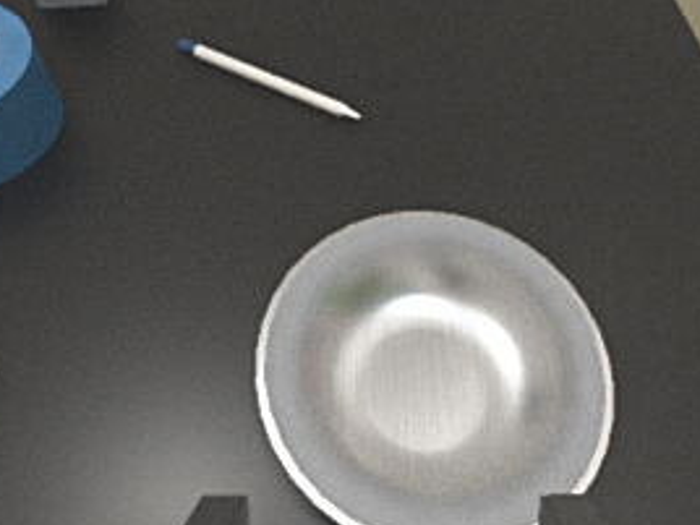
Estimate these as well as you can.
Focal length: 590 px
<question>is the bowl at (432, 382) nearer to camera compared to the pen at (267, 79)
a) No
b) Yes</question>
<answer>b) Yes</answer>
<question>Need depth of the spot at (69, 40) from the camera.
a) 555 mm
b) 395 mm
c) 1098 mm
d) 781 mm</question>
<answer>b) 395 mm</answer>
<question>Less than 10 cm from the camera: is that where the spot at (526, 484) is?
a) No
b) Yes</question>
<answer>a) No</answer>
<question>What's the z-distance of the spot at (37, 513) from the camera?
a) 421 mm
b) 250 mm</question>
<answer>b) 250 mm</answer>
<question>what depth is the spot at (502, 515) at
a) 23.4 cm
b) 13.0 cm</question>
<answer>a) 23.4 cm</answer>
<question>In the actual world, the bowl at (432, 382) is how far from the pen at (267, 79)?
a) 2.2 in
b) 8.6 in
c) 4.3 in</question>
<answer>b) 8.6 in</answer>
